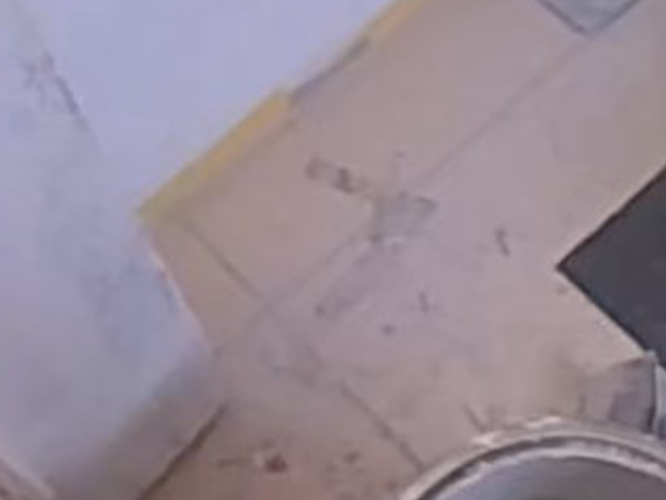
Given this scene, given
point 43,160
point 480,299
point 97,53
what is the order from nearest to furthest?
point 43,160
point 97,53
point 480,299

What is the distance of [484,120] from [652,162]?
0.102 meters

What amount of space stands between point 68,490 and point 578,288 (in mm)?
303

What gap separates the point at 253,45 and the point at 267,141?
8.0cm

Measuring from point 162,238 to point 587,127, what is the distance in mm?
252

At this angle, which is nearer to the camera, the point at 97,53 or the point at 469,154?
the point at 97,53

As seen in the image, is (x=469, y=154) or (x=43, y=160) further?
(x=469, y=154)

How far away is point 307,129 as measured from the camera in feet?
2.989

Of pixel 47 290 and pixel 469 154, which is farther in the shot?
pixel 469 154

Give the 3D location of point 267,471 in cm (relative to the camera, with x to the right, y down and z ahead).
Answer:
(-3.3, 11.5, 81.4)

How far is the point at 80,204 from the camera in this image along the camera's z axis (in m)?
0.620

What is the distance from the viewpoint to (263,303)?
85.5 cm

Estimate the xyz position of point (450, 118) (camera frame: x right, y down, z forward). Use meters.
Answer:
(0.069, -0.077, 0.913)

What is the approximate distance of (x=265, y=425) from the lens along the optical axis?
0.822 m

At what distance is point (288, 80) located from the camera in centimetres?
91.4

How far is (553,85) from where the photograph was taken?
0.913 m

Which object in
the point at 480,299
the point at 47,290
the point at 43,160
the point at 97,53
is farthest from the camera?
the point at 480,299

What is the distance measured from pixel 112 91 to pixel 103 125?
1.7 cm

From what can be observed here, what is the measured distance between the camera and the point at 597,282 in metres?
0.858

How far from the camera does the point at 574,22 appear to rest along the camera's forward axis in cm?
92.8

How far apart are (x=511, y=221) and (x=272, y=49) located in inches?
6.50

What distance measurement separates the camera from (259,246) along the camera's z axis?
87.4 cm

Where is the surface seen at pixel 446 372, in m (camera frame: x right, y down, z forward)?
(0.061, 0.067, 0.842)
